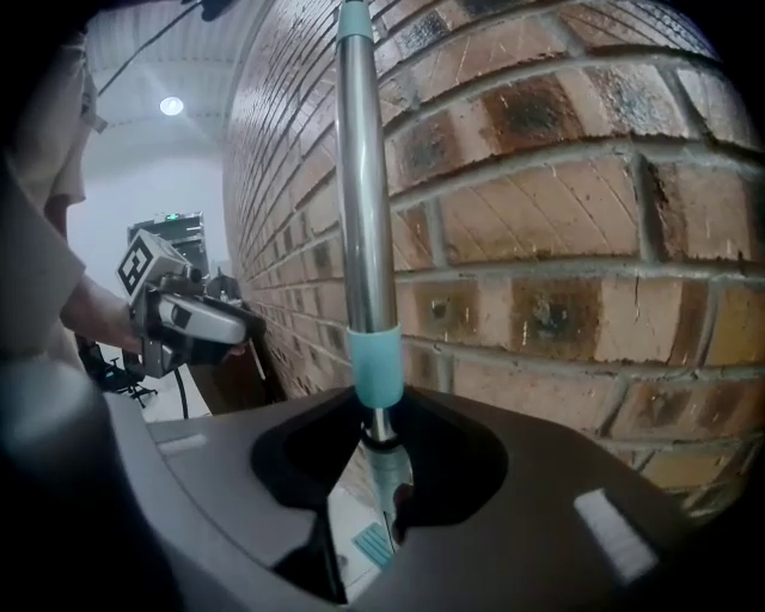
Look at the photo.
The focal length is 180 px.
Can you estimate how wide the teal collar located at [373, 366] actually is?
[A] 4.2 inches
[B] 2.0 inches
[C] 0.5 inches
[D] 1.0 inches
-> [D]
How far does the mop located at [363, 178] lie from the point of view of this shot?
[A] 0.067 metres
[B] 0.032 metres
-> [A]
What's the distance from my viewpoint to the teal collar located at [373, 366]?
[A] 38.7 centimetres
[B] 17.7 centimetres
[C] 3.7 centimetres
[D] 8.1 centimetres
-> [D]
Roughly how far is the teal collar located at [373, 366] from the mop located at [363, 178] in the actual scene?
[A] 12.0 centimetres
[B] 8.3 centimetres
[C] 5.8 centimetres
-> [B]
